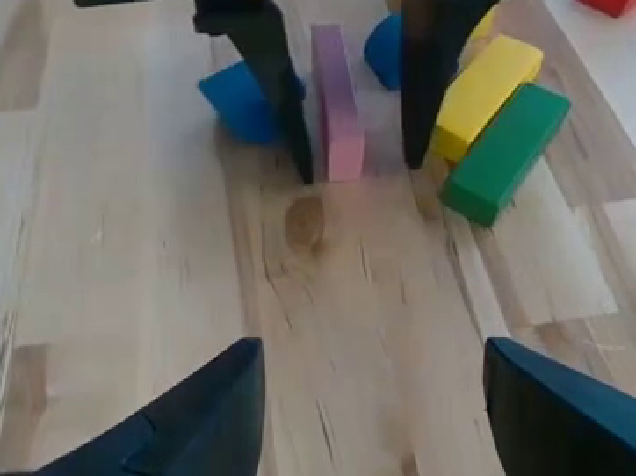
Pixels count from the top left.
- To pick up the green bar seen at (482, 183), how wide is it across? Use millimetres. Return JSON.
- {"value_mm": 25}
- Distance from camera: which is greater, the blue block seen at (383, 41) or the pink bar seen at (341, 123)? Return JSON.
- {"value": "blue block"}
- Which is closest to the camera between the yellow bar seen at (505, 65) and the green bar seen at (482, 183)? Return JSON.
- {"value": "green bar"}
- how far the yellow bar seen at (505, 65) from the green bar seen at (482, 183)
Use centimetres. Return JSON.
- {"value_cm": 7.4}
